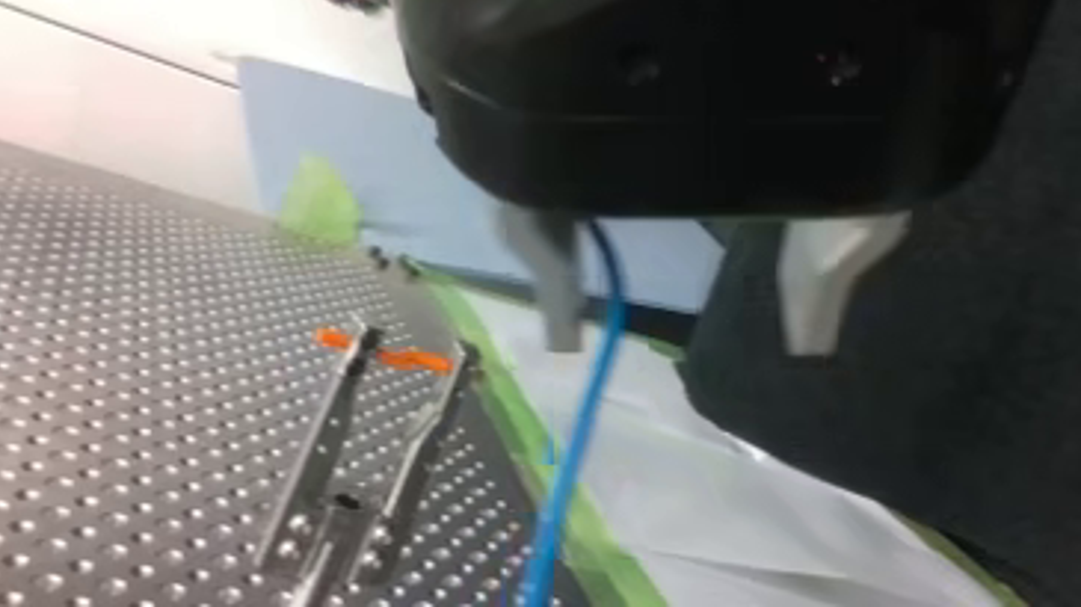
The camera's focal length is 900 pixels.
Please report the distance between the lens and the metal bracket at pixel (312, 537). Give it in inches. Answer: 8.1 in
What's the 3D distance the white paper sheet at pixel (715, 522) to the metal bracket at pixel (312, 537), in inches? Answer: 17.8 in
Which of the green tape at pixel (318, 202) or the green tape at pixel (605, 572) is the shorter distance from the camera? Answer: The green tape at pixel (605, 572)
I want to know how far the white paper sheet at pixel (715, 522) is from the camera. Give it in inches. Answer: 24.5 in
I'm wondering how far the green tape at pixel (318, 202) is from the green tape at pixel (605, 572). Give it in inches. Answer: 20.7 in
